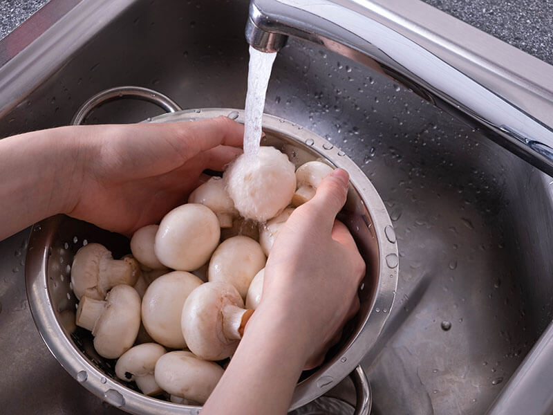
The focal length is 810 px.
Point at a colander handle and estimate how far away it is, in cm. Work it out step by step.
Position in the image: (124, 94)
Opposite edges: (77, 111), (177, 104)
Size in the image = √((177 − 77)² + (111 − 104)²) = 100 px
Real size ≈ 7.5 cm
Distance from the camera = focal length × real size ÷ size in the image = 810 × 7.5 ÷ 100 = 60.8 cm
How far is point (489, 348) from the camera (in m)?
0.597
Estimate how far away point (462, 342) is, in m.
0.607
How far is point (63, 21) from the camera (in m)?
0.615
